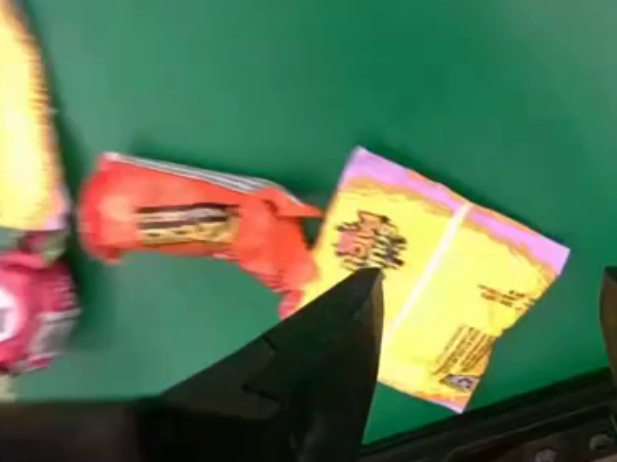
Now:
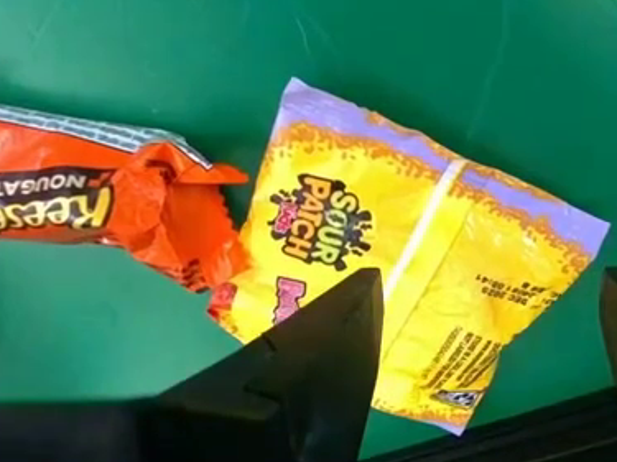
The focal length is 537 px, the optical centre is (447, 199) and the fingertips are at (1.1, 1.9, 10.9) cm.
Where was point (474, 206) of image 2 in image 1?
[477, 235]
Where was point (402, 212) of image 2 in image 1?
[427, 239]
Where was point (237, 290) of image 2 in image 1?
[303, 294]
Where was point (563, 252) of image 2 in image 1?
[537, 269]
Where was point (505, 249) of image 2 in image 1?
[497, 265]
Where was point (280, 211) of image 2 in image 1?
[342, 236]
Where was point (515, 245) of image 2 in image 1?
[505, 263]
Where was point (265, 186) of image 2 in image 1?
[332, 219]
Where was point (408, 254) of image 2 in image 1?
[430, 268]
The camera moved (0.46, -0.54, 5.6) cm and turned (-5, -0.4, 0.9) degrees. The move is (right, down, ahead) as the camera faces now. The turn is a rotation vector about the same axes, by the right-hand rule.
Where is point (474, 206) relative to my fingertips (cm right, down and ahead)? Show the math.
Same point in image 1: (477, 235)
Lens distortion: small
Without the rotation = (477, 235) rotated by (5, 0.4, -0.9) degrees = (481, 188)
Shift in y = 188 - 206 = -18 px
Pixels from centre = 188 - 199 = -11 px
Depth = (focal length * move down - pixels from centre * move ahead) / shift = (537 * (-0.54) - (-11) * 5.6) / (-18) = (-289.98 - (-61.6)) / (-18) = -228.38 / (-18) = 12.7 cm
Right of the camera = (x - centre x) * depth / focal length = (474 - 447) * 12.7 / 537 = 0.6 cm
Down from the camera = (y - centre y) * depth / focal length = (206 - 199) * 12.7 / 537 = 0.2 cm
From the fingertips = (right, down, depth) - fingertips = (0.6, 0.2, 12.7) - (1.1, 1.9, 10.9) = (-0.5, -1.7, 1.8) cm
Would closing now pinch that exact spot? no
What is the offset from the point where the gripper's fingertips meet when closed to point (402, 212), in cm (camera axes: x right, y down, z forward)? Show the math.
Same point in image 1: (427, 239)
Lens distortion: small
Without the rotation = (427, 239) rotated by (5, 0.4, -0.9) degrees = (431, 192)
Shift in x = 431 - 402 = 29 px
Pixels from centre = 431 - 447 = -16 px
Depth = (focal length * move right - pixels from centre * move ahead) / shift = (537 * 0.46 - (-16) * 5.6) / 29 = (247.02 - (-89.6)) / 29 = 336.62 / 29 = 11.6 cm
Right of the camera = (x - centre x) * depth / focal length = (402 - 447) * 11.6 / 537 = -1.0 cm
Down from the camera = (y - centre y) * depth / focal length = (212 - 199) * 11.6 / 537 = 0.3 cm
From the fingertips = (right, down, depth) - fingertips = (-1.0, 0.3, 11.6) - (1.1, 1.9, 10.9) = (-2.1, -1.6, 0.7) cm
Would closing now pinch that exact spot? maybe
